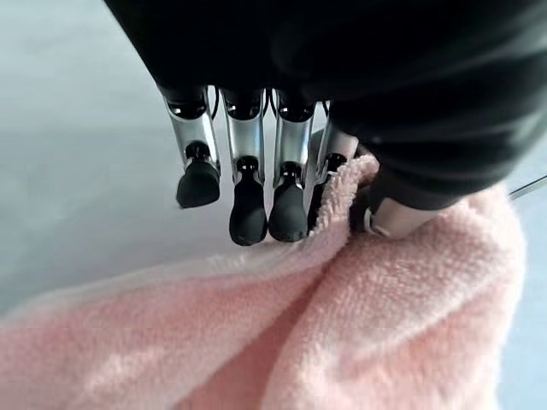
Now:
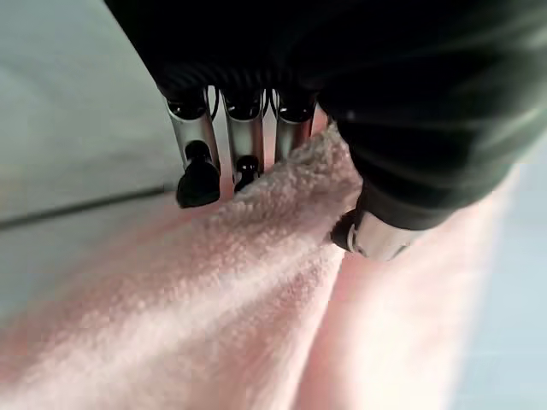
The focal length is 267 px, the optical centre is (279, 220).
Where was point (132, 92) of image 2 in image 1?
[125, 261]
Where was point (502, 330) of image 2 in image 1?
[526, 394]
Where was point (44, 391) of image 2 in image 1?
out of view
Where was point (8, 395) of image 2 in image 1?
out of view
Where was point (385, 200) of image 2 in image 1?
on the gripper
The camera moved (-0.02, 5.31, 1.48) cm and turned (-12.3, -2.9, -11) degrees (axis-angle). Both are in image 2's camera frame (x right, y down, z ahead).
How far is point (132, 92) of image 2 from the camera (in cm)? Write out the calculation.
Match in image 1: (125, 261)
Lens distortion: small
Without the rotation = (125, 261) rotated by (12.3, 2.9, 11) degrees = (143, 175)
Shift in y = 175 - 92 = 83 px
Pixels from centre = 175 - 220 = -45 px
Depth = (focal length * move down - pixels from centre * move ahead) / shift = (267 * 5.31 - (-45) * 1.48) / 83 = (1417.77 - (-66.6)) / 83 = 1484.37 / 83 = 17.9 cm
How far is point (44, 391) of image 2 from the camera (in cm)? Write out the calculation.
Match in image 1: out of view, so can't triangulate
Estimated depth ≈ 13.4 cm
